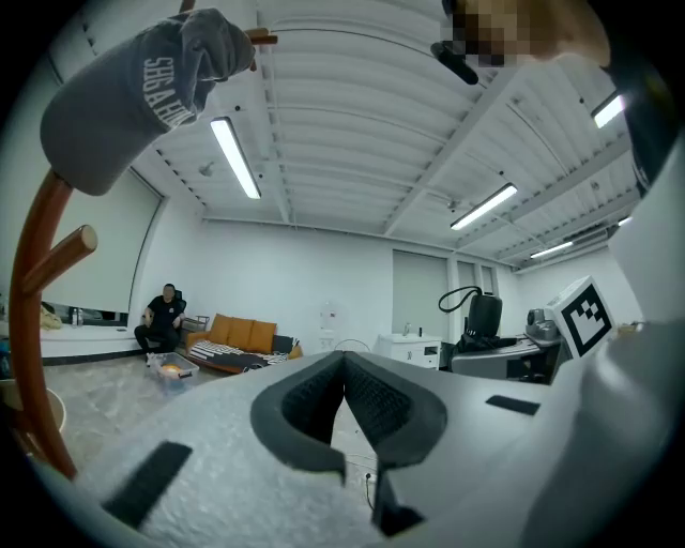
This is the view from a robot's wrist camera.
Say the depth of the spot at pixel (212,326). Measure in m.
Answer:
2.297
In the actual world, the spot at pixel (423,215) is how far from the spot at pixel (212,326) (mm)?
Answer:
4310
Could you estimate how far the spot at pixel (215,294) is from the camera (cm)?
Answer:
256.3
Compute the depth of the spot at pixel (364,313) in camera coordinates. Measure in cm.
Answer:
291.6
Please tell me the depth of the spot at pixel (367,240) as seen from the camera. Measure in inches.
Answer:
131.3
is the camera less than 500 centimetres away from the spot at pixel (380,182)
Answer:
Yep.
